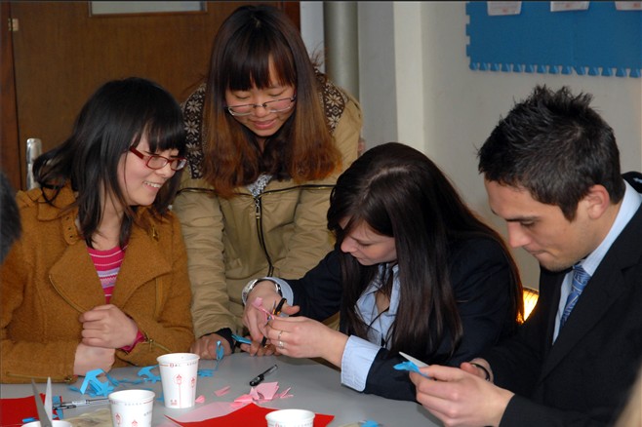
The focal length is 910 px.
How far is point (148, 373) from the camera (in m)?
2.34
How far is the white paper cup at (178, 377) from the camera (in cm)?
205.7
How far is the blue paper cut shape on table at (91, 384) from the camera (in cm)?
222.3
